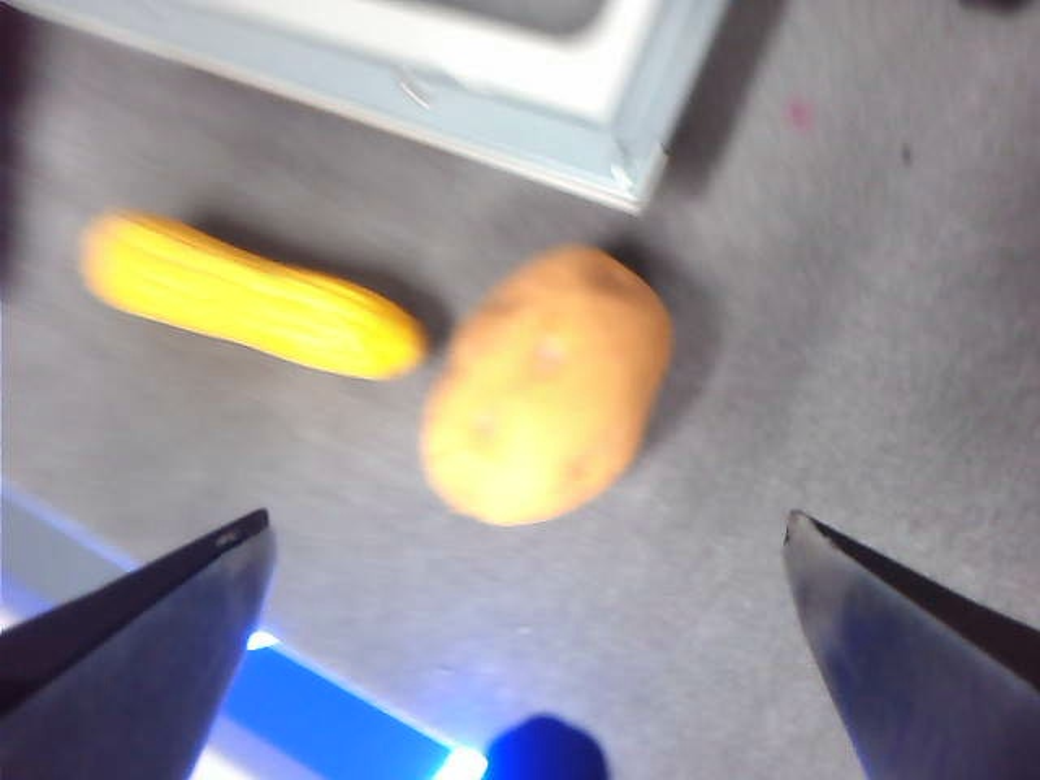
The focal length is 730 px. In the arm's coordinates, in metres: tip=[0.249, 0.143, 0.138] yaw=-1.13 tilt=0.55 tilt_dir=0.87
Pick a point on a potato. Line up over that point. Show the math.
Potato: pixel (540, 405)
Spot straight below the gripper: (619, 505)
Gap right in the picture ≈ -0.015 m
Gap up in the picture ≈ 0.029 m
Picture right, in the arm's axes = (cos(yaw), sin(yaw)) = (cos(-1.13), sin(-1.13)) = (0.427, -0.904)
Picture up, in the arm's axes = (-sin(yaw), cos(yaw)) = (0.904, 0.427)
Move = gap right * picture right + gap up * picture up = -0.015 * (0.427, -0.904) + 0.029 * (0.904, 0.427) = (0.020, 0.026) m
Goal = tip + move = (0.249, 0.143) + (0.020, 0.026) = (0.269, 0.169) m
Length of the move = sqrt(0.020^2 + 0.026^2) = 0.033 m
Lined up before the move (within 0.02 m)? 0.033 >= 0.02, so no
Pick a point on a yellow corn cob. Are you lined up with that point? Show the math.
Yellow corn cob: pixel (153, 267)
Spot straight below the gripper: (619, 505)
Gap right in the picture ≈ -0.162 m
Gap up in the picture ≈ 0.082 m
Picture right, in the arm's axes = (cos(yaw), sin(yaw)) = (cos(-1.13), sin(-1.13)) = (0.427, -0.904)
Picture up, in the arm's axes = (-sin(yaw), cos(yaw)) = (0.904, 0.427)
Move = gap right * picture right + gap up * picture up = -0.162 * (0.427, -0.904) + 0.082 * (0.904, 0.427) = (0.005, 0.181) m
Goal = tip + move = (0.249, 0.143) + (0.005, 0.181) = (0.254, 0.324) m
Length of the move = sqrt(0.005^2 + 0.181^2) = 0.181 m
Lined up (within 0.02 m)? 0.181 >= 0.02, so no
